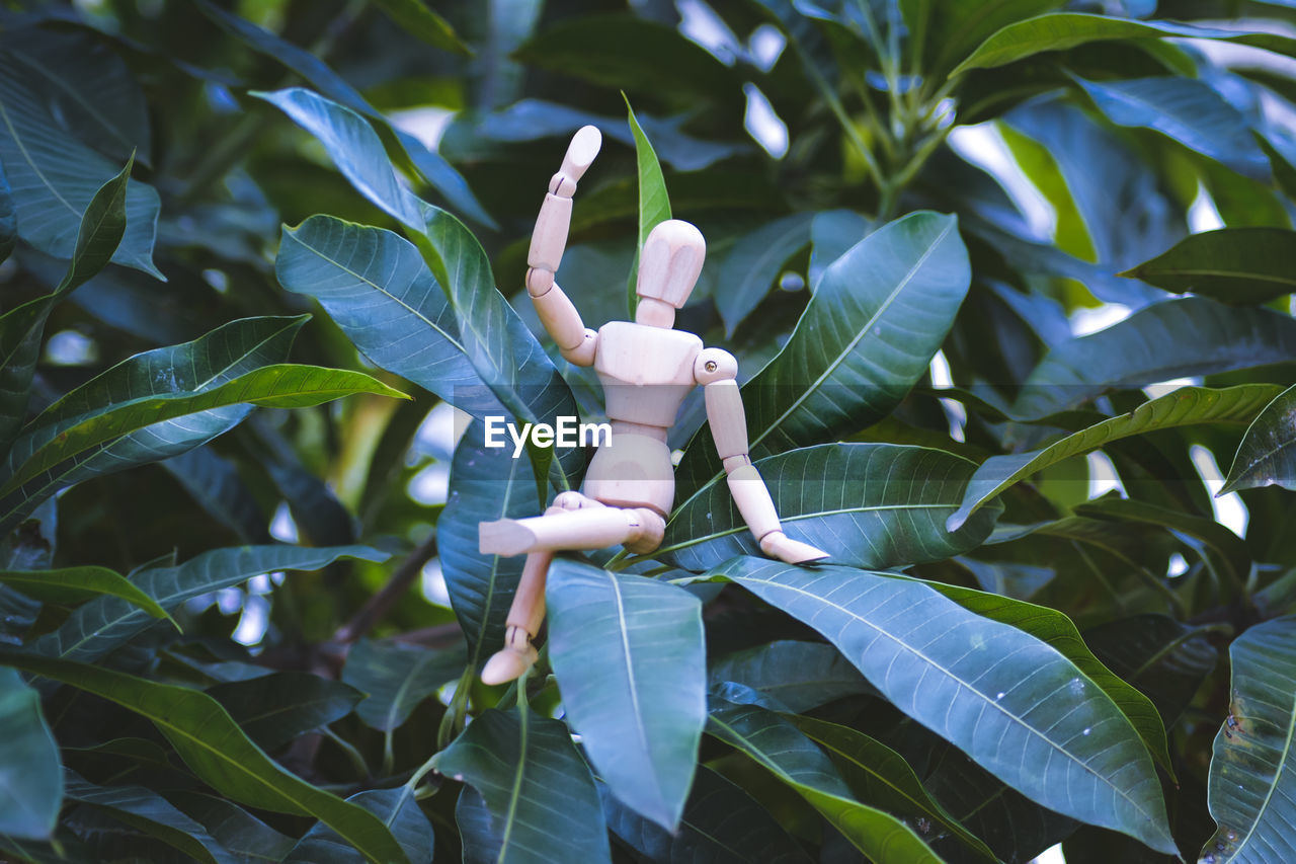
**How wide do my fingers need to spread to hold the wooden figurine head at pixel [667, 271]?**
Approximately 20 millimeters

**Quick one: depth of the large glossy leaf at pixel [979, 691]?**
Approximately 380 millimeters

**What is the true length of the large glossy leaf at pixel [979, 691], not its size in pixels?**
Approximately 156 millimeters

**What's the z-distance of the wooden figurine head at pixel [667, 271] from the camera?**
Approximately 427 millimeters

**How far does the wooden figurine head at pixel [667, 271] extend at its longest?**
Approximately 37 millimeters

